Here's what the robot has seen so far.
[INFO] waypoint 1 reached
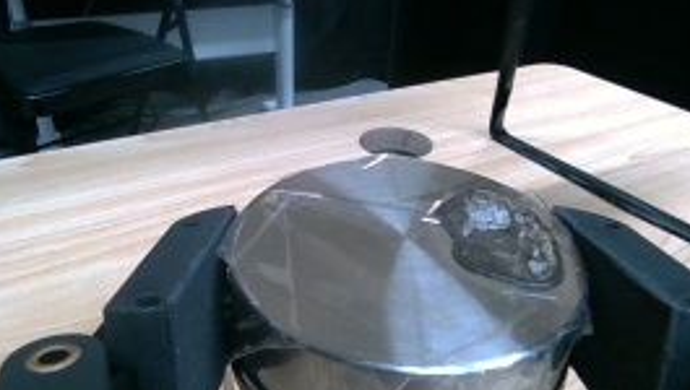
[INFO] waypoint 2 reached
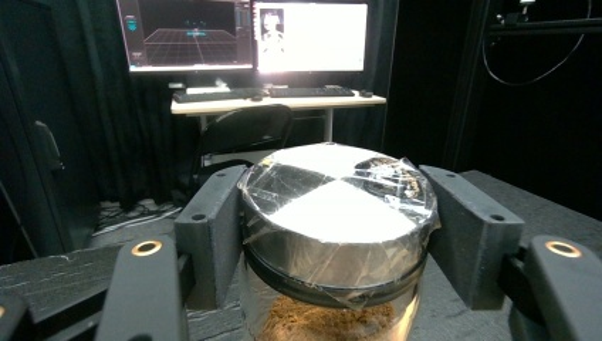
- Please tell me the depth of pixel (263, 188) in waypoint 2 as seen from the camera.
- 8.5 centimetres
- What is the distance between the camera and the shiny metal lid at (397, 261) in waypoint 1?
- 8.3 centimetres
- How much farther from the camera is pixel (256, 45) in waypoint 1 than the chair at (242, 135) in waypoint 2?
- 67.5 centimetres
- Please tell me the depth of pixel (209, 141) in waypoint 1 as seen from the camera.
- 37.9 centimetres
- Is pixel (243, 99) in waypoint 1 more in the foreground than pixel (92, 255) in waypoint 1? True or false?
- false
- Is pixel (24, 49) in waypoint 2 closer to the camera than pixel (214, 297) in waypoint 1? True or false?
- false
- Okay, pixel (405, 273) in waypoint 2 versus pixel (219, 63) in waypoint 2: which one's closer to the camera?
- pixel (405, 273) in waypoint 2
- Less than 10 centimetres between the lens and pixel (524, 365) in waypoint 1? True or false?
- true
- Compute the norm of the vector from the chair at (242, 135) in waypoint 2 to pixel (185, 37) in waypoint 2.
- 92.9 centimetres
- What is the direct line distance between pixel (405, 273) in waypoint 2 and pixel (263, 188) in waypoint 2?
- 4.2 centimetres
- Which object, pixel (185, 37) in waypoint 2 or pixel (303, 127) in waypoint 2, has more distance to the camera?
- pixel (303, 127) in waypoint 2
